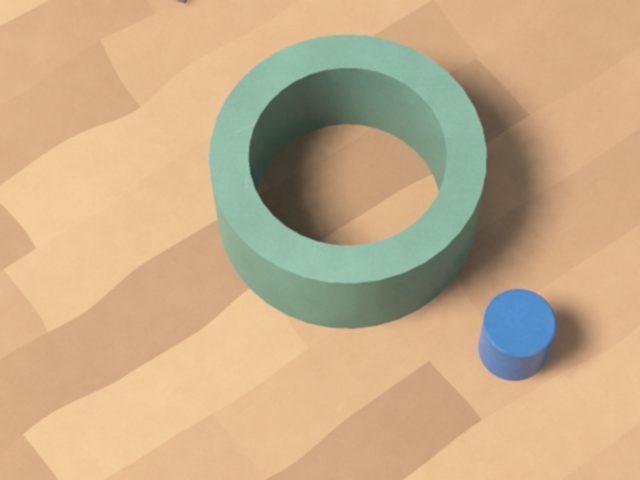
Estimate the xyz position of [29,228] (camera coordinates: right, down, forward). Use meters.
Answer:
(-0.118, -0.005, 0.692)

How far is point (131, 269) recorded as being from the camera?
684 millimetres

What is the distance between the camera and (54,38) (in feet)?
2.39

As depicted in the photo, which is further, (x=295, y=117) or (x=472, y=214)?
(x=295, y=117)

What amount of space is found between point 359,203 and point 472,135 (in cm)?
6.5

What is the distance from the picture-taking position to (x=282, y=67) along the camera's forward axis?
66.5cm

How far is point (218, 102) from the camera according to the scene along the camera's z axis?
714 mm

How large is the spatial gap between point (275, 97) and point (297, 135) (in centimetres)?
4.6

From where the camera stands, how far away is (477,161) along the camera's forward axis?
2.124ft

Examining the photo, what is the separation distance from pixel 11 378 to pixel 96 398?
3.5 centimetres

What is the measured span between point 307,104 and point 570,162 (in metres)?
0.11

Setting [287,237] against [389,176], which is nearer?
[287,237]

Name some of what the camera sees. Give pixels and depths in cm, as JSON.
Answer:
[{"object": "cylinder", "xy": [516, 334], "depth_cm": 63.9}]

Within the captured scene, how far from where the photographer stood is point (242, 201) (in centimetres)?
64.2

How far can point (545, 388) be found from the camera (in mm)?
661

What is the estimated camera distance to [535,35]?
0.72 metres

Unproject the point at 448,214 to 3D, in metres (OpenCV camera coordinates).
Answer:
(0.048, -0.010, 0.639)
